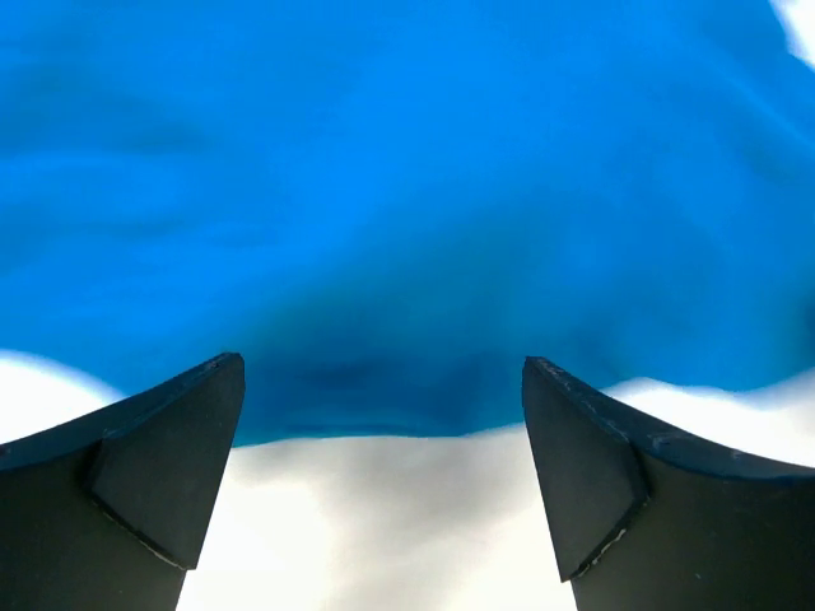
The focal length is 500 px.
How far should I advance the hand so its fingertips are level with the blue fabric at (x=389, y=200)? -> About 78 mm.
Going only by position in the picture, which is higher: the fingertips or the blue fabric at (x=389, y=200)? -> The blue fabric at (x=389, y=200).
